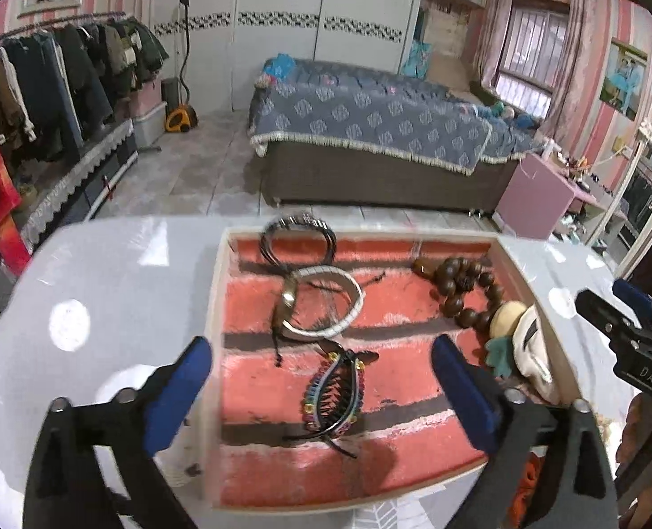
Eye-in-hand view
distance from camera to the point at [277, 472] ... 14.7cm.
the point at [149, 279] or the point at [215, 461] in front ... The point at [215, 461].
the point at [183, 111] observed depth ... 221.6cm.
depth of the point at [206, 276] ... 25.0cm.
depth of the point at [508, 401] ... 6.2cm.
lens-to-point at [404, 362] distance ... 21.9cm.
